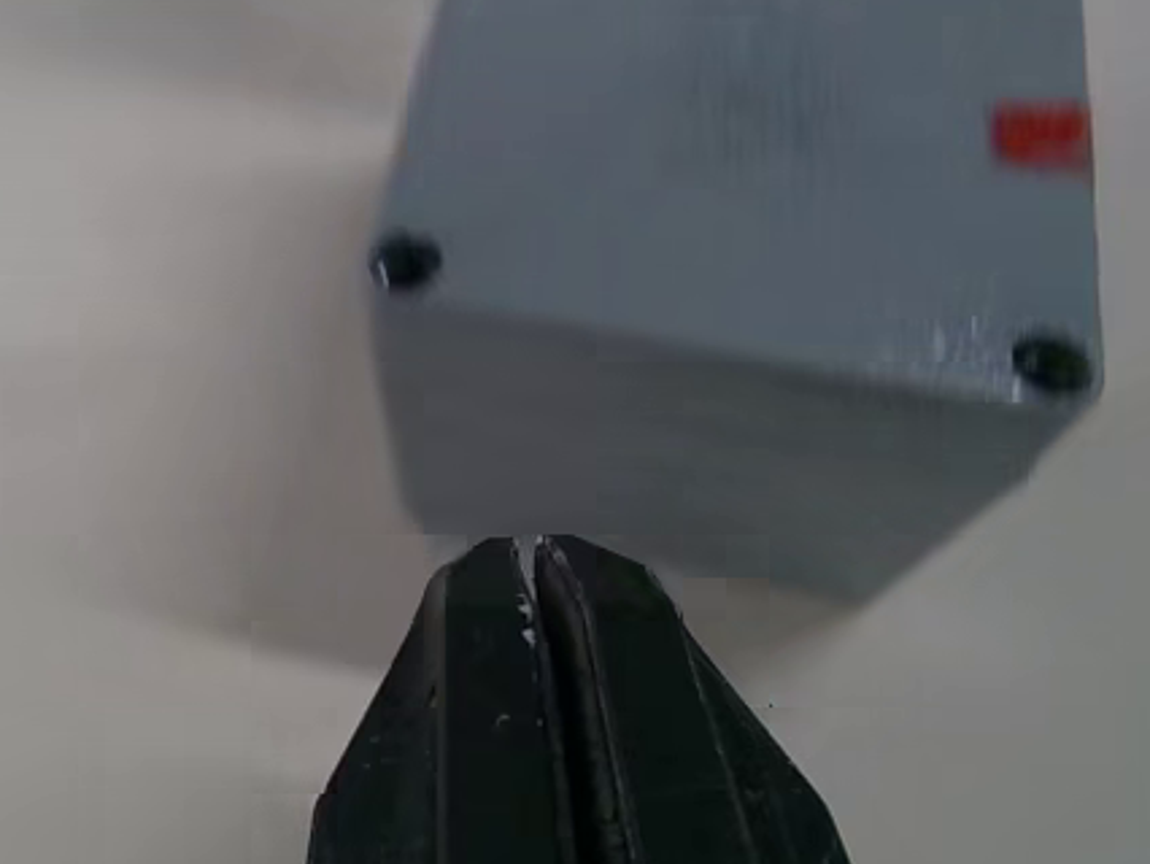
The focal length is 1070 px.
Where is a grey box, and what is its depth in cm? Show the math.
Position in the image: (732, 263)
Edge pixels: (391, 182), (1093, 246)
Span in the image = √((1093 − 391)² + (246 − 182)²) = 705 px
Physical span ≈ 7.4 cm
Depth = focal length × physical span / span in the image = 1070 × 7.4 / 705 = 11.2 cm
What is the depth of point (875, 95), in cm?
11.9
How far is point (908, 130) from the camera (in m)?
0.117
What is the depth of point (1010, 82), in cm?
12.0
